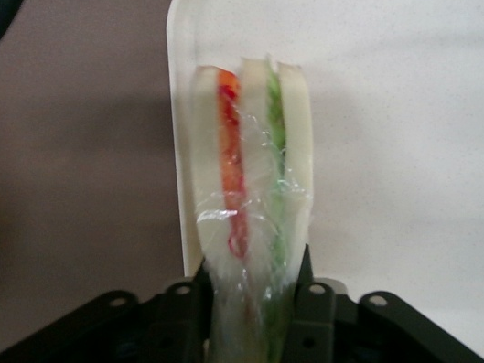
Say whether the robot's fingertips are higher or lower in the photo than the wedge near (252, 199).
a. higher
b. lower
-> b
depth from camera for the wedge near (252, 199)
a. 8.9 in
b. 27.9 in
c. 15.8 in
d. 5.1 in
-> d
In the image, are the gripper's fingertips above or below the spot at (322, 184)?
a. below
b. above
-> a
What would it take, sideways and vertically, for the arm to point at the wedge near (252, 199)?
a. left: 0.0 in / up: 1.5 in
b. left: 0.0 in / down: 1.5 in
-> a
